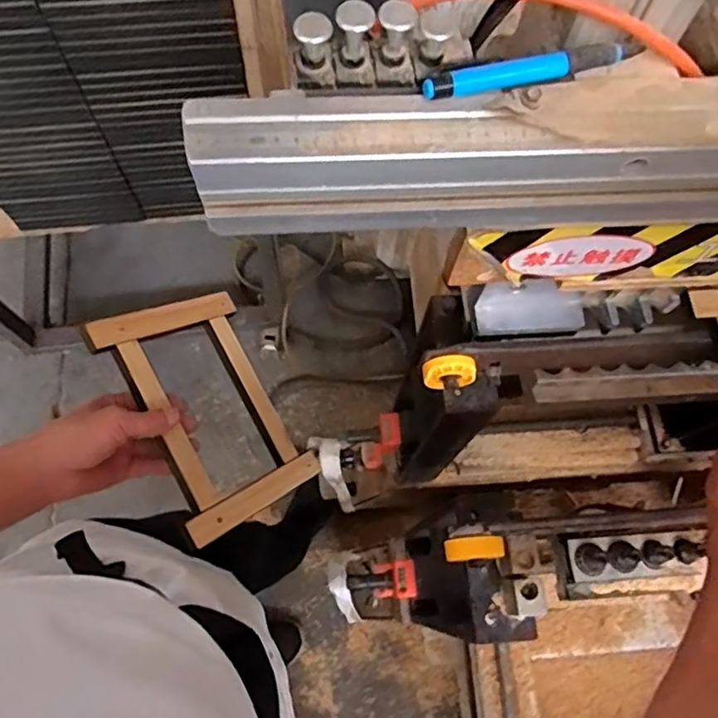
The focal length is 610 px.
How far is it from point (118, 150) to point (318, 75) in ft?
1.94

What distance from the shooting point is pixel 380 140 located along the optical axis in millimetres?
321

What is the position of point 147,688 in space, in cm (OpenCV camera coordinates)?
(-10.5, 16.5, 30.5)

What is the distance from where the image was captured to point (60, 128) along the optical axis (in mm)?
762

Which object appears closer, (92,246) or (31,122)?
(31,122)

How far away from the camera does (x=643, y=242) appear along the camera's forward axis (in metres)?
0.43

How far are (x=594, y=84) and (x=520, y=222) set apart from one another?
0.09 metres

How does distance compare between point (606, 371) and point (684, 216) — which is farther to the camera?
point (606, 371)

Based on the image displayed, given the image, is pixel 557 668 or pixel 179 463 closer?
pixel 179 463

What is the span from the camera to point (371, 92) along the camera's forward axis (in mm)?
325

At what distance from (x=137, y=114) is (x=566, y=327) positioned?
22.78 inches

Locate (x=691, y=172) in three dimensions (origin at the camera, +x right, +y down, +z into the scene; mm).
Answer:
(196, -110, 360)

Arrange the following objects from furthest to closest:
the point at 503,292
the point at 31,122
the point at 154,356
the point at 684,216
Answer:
the point at 154,356 > the point at 31,122 > the point at 503,292 > the point at 684,216

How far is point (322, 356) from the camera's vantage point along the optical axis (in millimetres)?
1666

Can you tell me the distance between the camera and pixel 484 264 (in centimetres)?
43.9

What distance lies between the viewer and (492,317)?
56.2 centimetres

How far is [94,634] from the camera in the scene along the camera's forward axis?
0.31 m

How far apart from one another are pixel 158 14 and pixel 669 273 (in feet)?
1.82

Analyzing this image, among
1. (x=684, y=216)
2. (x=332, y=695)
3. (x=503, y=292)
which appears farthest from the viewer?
(x=332, y=695)

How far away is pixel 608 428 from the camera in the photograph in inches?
40.17

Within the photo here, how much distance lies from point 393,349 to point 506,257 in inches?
50.19

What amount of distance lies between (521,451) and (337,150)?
2.635 feet

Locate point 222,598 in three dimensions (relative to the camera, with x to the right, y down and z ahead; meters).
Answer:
(-0.112, 0.196, 0.500)
